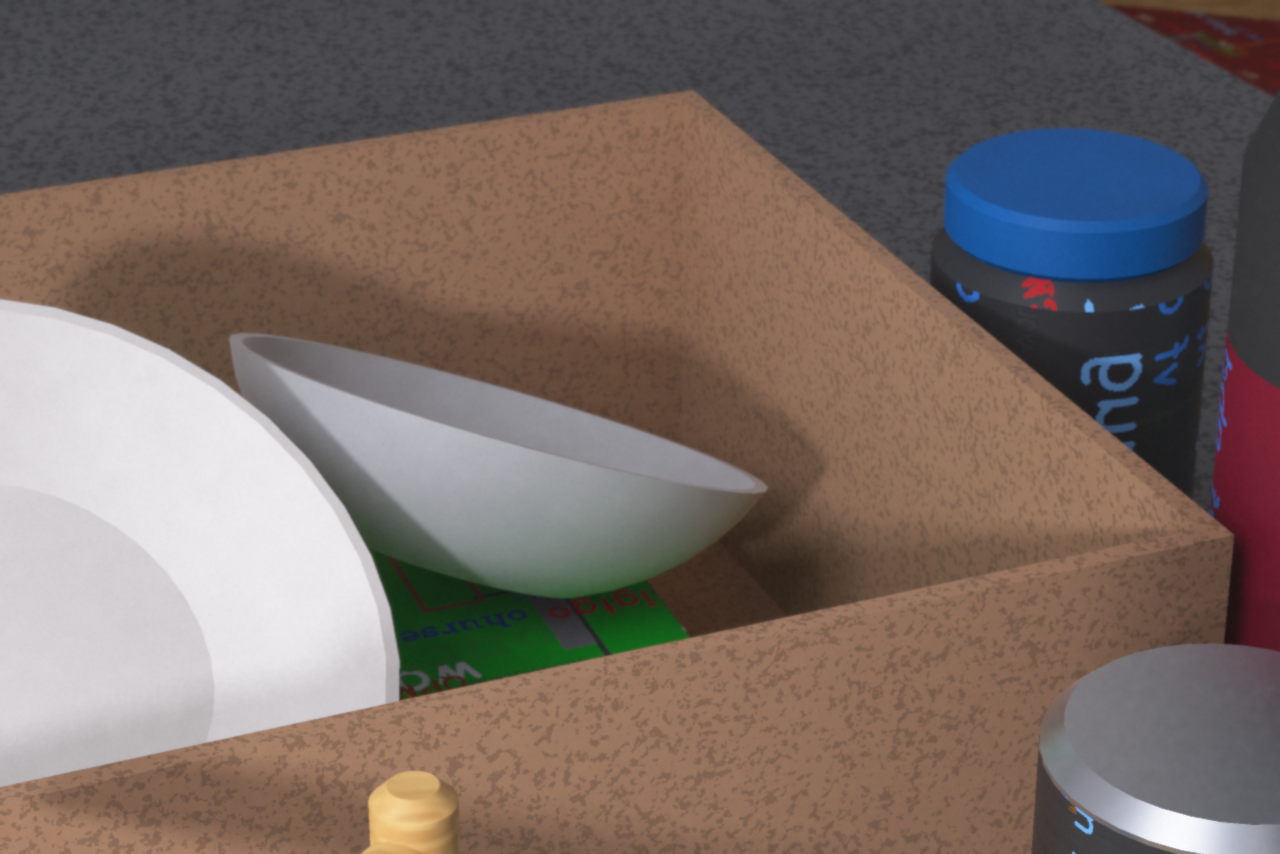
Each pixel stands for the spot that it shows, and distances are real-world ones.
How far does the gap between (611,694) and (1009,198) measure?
19.6 cm

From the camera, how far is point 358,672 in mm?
649

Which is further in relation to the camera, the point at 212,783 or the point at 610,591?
the point at 610,591

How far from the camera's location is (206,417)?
67.0 cm

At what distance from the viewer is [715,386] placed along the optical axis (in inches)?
32.87

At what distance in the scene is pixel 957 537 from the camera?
71.5 centimetres

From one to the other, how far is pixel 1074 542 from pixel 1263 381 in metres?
0.07

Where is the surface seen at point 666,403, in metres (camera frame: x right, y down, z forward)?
(0.007, -0.006, 0.858)

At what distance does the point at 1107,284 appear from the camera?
710 mm

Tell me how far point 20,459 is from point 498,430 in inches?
6.64

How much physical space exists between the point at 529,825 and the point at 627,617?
0.17m

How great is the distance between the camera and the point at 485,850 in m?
0.57

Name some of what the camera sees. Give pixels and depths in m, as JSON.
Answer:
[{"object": "bowl", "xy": [486, 481], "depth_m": 0.683}]

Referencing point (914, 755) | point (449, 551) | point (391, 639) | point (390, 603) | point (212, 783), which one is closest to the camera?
point (212, 783)

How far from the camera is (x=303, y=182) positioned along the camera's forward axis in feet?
2.59

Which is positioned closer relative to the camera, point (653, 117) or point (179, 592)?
point (179, 592)

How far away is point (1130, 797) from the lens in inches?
20.79

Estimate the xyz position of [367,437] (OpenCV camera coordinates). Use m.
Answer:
(-0.059, 0.002, 0.686)
